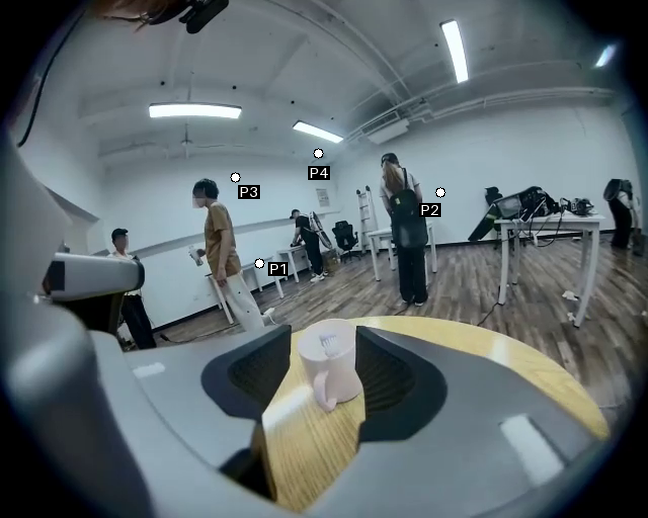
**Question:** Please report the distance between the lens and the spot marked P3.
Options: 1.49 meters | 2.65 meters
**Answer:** 2.65 meters

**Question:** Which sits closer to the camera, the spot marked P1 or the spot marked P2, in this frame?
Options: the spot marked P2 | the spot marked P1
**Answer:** the spot marked P1

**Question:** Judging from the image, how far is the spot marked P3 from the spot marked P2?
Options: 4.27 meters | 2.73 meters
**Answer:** 4.27 meters

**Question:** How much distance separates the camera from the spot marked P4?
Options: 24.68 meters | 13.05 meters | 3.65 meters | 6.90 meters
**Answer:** 3.65 meters

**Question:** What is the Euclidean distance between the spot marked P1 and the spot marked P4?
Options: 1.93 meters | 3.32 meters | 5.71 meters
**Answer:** 3.32 meters

